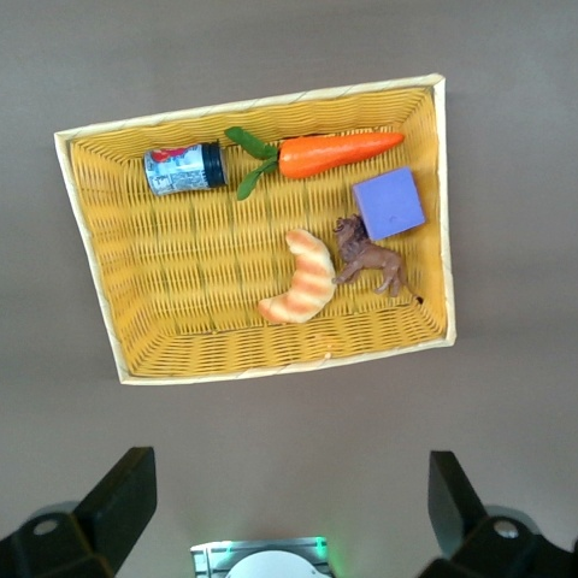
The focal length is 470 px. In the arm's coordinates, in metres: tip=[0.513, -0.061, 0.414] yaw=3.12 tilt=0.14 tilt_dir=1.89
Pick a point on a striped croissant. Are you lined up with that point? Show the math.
Striped croissant: pixel (313, 288)
Where the gripper would land: (299, 261)
Gap right in the image: about 0.016 m
Gap up in the image: about -0.029 m
Image right, in the arm's axes = (cos(yaw), sin(yaw)) = (cos(3.12), sin(3.12)) = (-1.000, 0.022)
Image up, in the arm's axes = (-sin(yaw), cos(yaw)) = (-0.022, -1.000)
Move = gap right * image right + gap up * image up = 0.016 * (-1.000, 0.022) + (-0.029) * (-0.022, -1.000) = (-0.015, 0.029) m
Goal = tip + move = (0.513, -0.061) + (-0.015, 0.029) = (0.498, -0.032) m
Distance to move = sqrt((-0.015)^2 + 0.029^2) = 0.033 m
Lined up (within 0.02 m)? 0.033 >= 0.02, so no
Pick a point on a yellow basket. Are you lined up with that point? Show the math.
Yellow basket: pixel (184, 264)
Where the gripper would land: (299, 261)
Gap right in the image: about -0.136 m
Gap up in the image: about -0.005 m
Image right, in the arm's axes = (cos(yaw), sin(yaw)) = (cos(3.12), sin(3.12)) = (-1.000, 0.022)
Image up, in the arm's axes = (-sin(yaw), cos(yaw)) = (-0.022, -1.000)
Move = gap right * image right + gap up * image up = -0.136 * (-1.000, 0.022) + (-0.005) * (-0.022, -1.000) = (0.136, 0.002) m
Goal = tip + move = (0.513, -0.061) + (0.136, 0.002) = (0.649, -0.059) m
Distance to move = sqrt(0.136^2 + 0.002^2) = 0.136 m
Lined up (within 0.02 m)? 0.136 >= 0.02, so no
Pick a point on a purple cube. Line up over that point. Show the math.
Purple cube: pixel (388, 198)
Where the gripper would land: (299, 261)
Gap right in the image: about 0.094 m
Gap up in the image: about 0.072 m
Image right, in the arm's axes = (cos(yaw), sin(yaw)) = (cos(3.12), sin(3.12)) = (-1.000, 0.022)
Image up, in the arm's axes = (-sin(yaw), cos(yaw)) = (-0.022, -1.000)
Move = gap right * image right + gap up * image up = 0.094 * (-1.000, 0.022) + 0.072 * (-0.022, -1.000) = (-0.096, -0.070) m
Goal = tip + move = (0.513, -0.061) + (-0.096, -0.070) = (0.417, -0.131) m
Distance to move = sqrt((-0.096)^2 + (-0.070)^2) = 0.119 m
Lined up already (within 0.02 m)? 0.119 >= 0.02, so no
